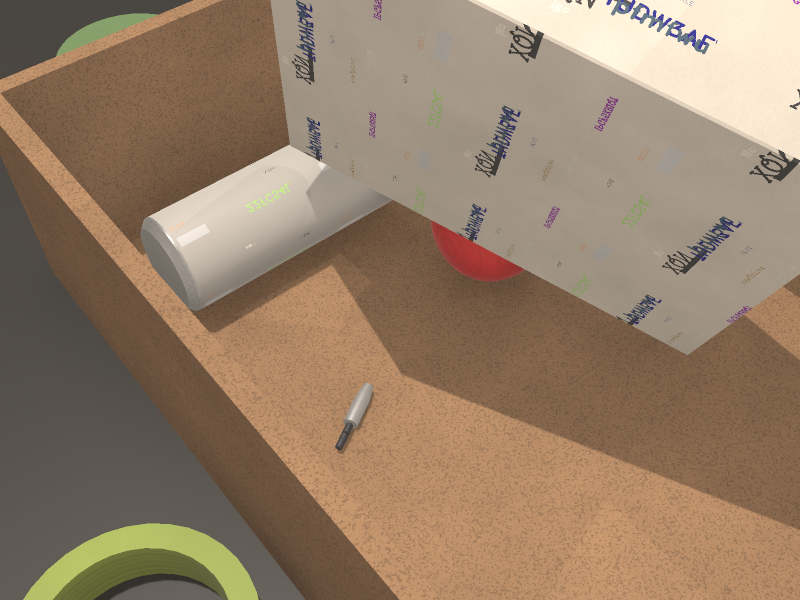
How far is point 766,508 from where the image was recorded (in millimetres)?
397

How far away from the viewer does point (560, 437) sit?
0.422 m

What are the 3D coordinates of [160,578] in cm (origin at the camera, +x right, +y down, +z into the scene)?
(-10.0, 11.7, 38.4)

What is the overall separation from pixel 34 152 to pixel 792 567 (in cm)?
35.8

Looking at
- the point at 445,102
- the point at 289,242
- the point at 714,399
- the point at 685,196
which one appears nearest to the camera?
the point at 685,196

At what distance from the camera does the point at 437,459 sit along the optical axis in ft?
1.364

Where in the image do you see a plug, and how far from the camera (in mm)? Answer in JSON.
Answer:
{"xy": [355, 413], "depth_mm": 425}

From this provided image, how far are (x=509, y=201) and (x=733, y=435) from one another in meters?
0.155

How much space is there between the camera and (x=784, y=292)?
477 mm

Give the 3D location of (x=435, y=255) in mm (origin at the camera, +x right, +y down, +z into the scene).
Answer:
(19, -24, 499)

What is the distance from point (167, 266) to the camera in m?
0.451

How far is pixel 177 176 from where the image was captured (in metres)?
0.503

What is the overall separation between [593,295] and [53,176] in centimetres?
23.8

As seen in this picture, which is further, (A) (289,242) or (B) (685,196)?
(A) (289,242)

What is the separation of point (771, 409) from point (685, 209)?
0.159 metres

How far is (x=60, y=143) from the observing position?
0.443 metres

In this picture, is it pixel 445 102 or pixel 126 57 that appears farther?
pixel 126 57

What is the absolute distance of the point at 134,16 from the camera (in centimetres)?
65.6
